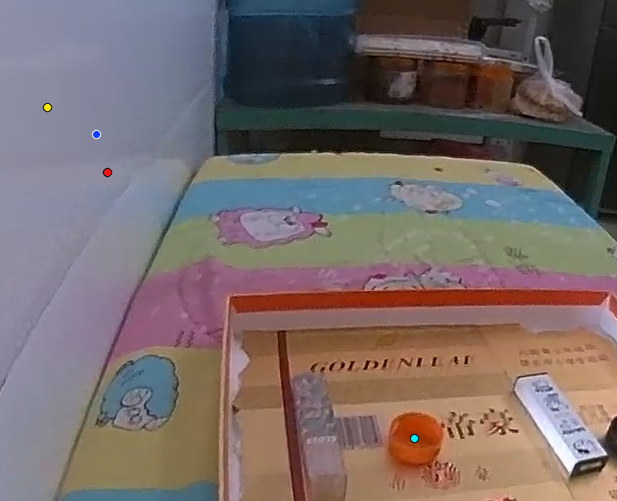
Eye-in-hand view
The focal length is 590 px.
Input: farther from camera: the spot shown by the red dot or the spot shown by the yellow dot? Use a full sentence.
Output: Of the spot shown by the red dot and the spot shown by the yellow dot, the more remote from the camera is the spot shown by the red dot.
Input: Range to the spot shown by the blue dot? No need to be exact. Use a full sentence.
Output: The camera depth at the spot shown by the blue dot is 402 mm.
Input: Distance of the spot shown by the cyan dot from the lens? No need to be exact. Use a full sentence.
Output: From the viewpoint of this photo, the spot shown by the cyan dot is 314 mm away.
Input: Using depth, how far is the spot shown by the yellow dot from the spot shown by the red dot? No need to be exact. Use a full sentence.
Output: The spot shown by the red dot lies at a distance from the spot shown by the yellow dot of about 124 mm.
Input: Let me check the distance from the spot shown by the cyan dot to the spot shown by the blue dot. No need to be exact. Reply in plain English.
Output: Straight-line distance, the spot shown by the cyan dot to the spot shown by the blue dot: 298 mm.
